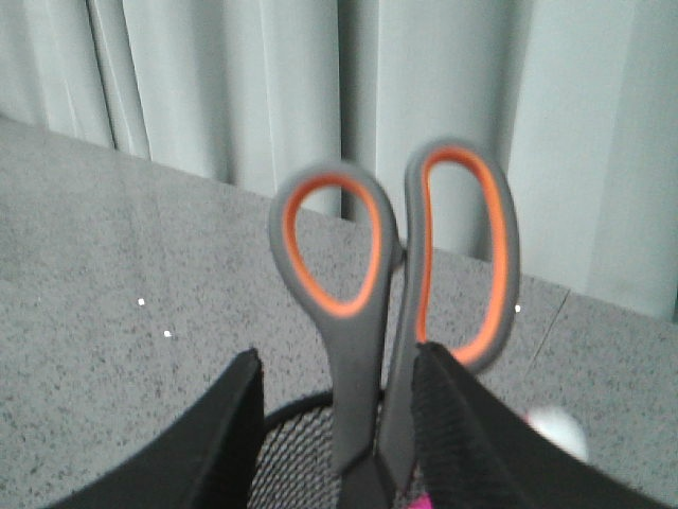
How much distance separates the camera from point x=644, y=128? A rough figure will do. 0.33 m.
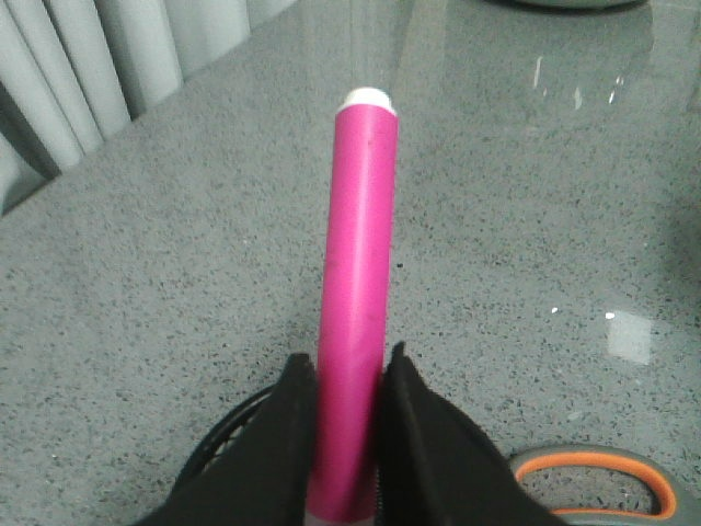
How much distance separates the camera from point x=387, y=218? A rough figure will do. 0.11 m.
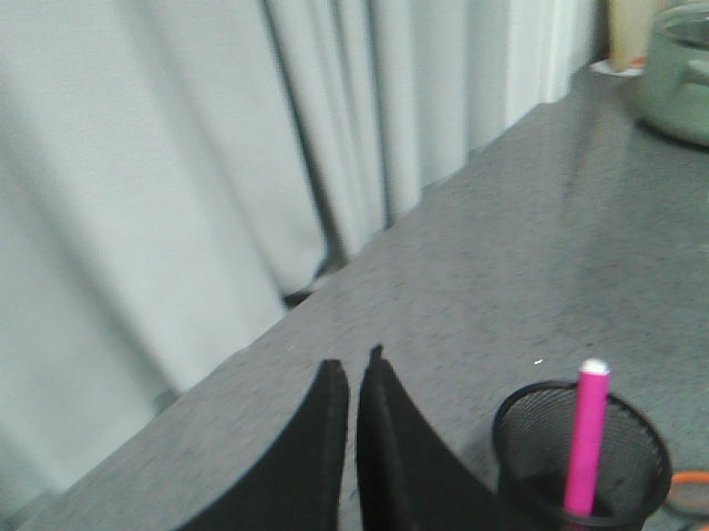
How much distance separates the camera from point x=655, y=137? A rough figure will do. 0.75 m.
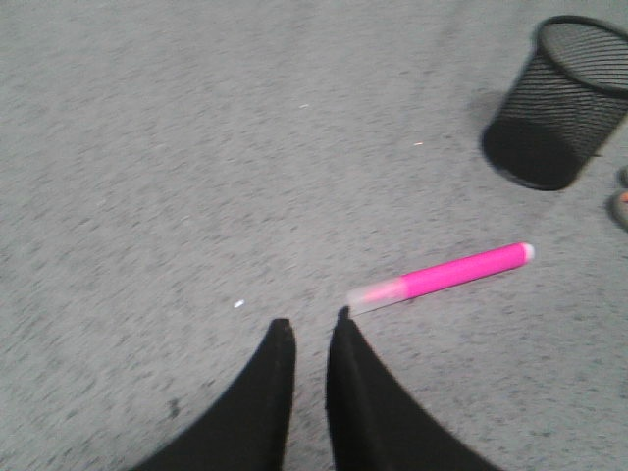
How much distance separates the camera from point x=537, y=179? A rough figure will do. 0.37 m.
